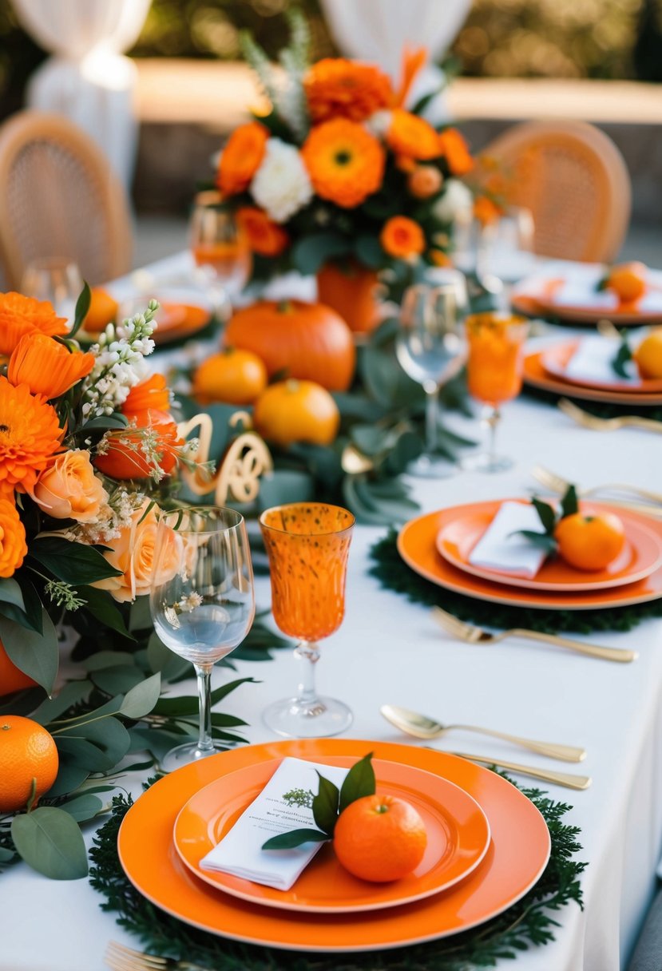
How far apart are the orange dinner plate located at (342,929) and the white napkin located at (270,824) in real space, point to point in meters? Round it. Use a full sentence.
A string stretched from the orange dinner plate located at (342,929) to the white napkin located at (270,824) would measure 0.1 m.

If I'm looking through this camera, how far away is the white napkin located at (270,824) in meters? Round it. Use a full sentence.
From where the picture was taken, the white napkin located at (270,824) is about 1.2 m away.

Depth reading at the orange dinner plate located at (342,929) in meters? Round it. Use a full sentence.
Seen from the camera, the orange dinner plate located at (342,929) lies at a depth of 1.2 m.

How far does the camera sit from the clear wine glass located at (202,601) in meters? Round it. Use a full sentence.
The depth of the clear wine glass located at (202,601) is 1.3 m.

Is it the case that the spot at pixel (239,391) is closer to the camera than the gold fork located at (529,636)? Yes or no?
No

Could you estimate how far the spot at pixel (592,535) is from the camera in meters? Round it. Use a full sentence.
Looking through the camera, the spot at pixel (592,535) is about 1.6 m away.

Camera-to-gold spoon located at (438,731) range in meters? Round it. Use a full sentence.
The gold spoon located at (438,731) has a depth from the camera of 1.4 m.

